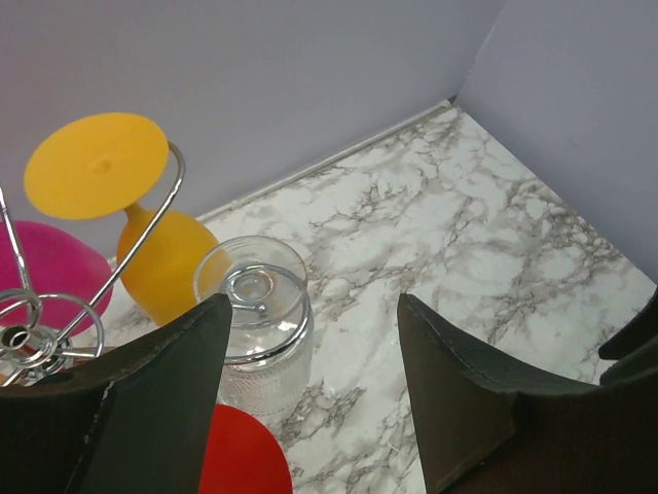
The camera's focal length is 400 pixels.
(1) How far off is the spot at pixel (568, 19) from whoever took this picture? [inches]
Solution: 26.1in
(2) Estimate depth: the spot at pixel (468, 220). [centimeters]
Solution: 70.6cm
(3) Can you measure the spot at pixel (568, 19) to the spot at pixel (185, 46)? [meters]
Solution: 0.635m
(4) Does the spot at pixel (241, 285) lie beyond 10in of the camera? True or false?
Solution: false
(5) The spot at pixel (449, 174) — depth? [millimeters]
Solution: 754mm
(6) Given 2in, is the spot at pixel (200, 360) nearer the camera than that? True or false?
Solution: false
